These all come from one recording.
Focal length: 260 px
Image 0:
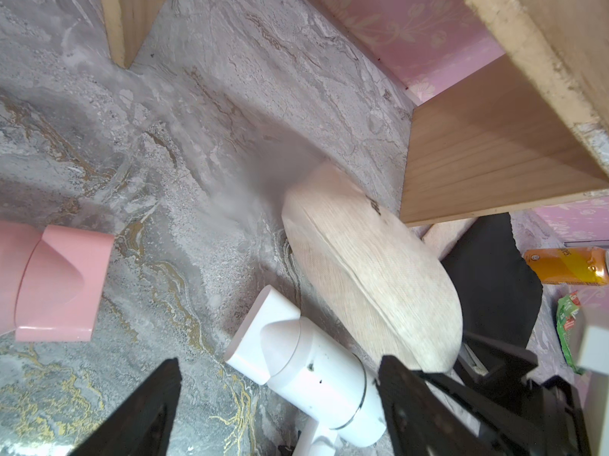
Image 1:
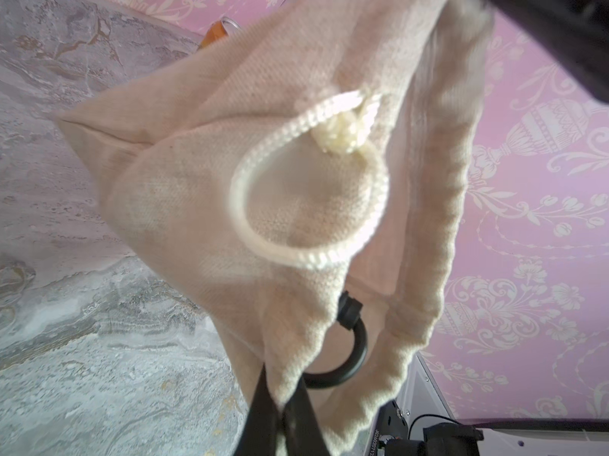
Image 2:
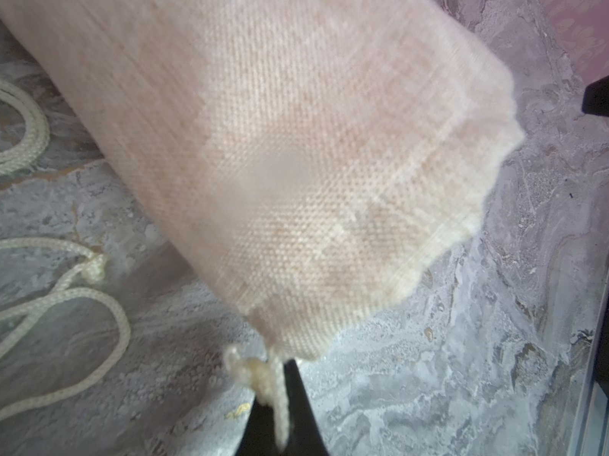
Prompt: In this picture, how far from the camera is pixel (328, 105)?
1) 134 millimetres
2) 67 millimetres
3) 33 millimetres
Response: 2

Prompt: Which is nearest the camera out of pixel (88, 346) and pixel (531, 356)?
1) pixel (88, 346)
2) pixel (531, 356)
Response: 1

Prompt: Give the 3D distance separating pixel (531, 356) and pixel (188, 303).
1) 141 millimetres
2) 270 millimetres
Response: 2

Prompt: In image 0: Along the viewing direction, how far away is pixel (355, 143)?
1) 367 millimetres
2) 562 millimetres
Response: 1

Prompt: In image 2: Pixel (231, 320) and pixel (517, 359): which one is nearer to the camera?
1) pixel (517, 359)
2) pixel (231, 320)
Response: 2

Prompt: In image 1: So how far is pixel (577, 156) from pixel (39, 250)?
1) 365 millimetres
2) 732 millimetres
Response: 2

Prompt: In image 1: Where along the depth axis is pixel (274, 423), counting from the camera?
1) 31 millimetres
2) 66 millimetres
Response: 2

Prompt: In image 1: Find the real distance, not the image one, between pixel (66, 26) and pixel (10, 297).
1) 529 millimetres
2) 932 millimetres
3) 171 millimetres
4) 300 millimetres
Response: 4

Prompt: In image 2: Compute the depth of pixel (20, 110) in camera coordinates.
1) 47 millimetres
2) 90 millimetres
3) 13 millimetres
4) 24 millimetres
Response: 2

